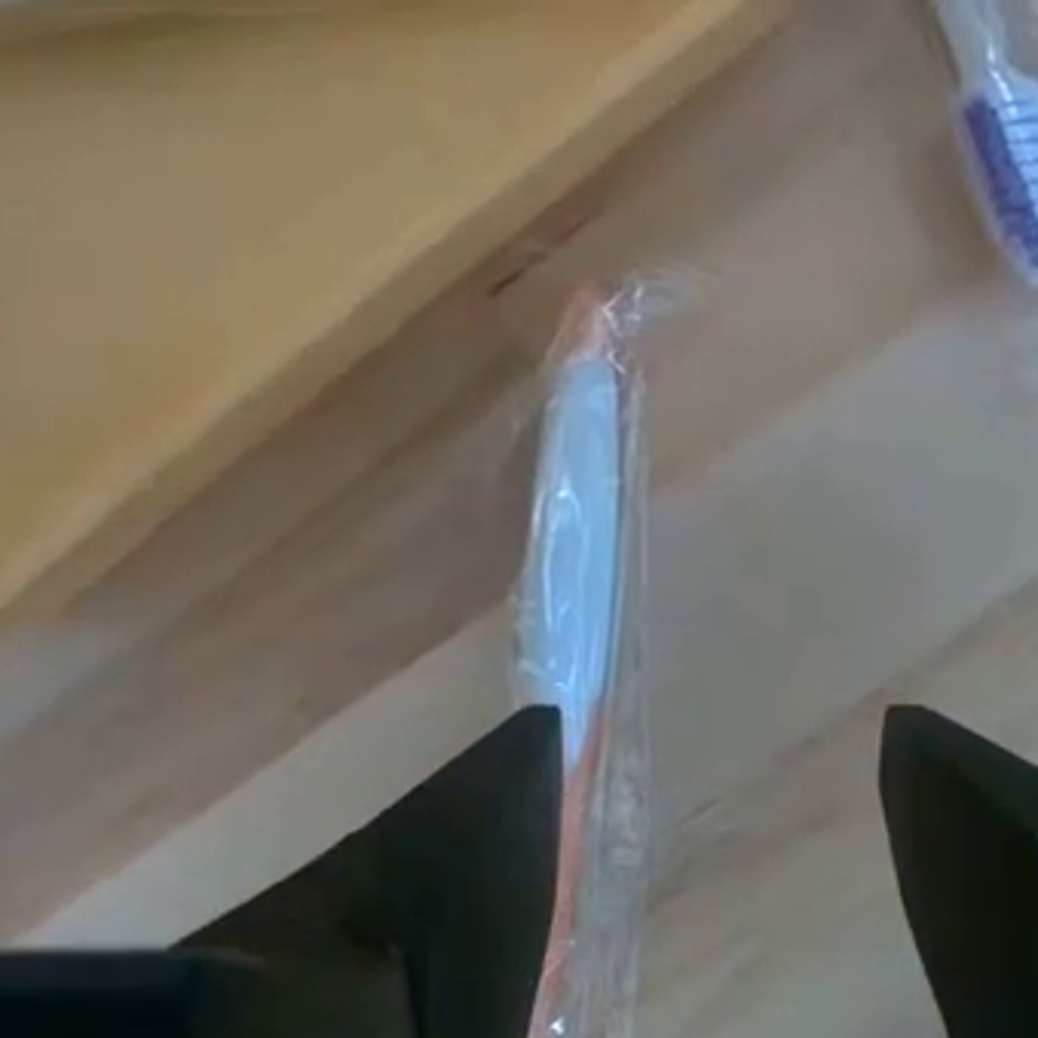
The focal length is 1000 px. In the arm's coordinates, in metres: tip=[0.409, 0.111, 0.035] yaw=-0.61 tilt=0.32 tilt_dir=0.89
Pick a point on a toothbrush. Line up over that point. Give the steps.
Toothbrush: pixel (1015, 127)
Spot straight below the gripper: (711, 677)
Offset right in the image ≈ 0.044 m
Offset up in the image ≈ 0.081 m
Image right, in the arm's axes = (cos(yaw), sin(yaw)) = (cos(-0.61), sin(-0.61)) = (0.820, -0.573)
Image up, in the arm's axes = (-sin(yaw), cos(yaw)) = (0.573, 0.820)
Move = offset right × image right + offset up × image up = 0.044 × (0.820, -0.573) + 0.081 × (0.573, 0.820) = (0.082, 0.041) m
Goal = tip + move = (0.409, 0.111) + (0.082, 0.041) = (0.491, 0.152) m
Length of the move = √(0.082² + 0.041²) = 0.092 m
Already lined up (within 0.02 m)? 0.092 ≥ 0.02, so no
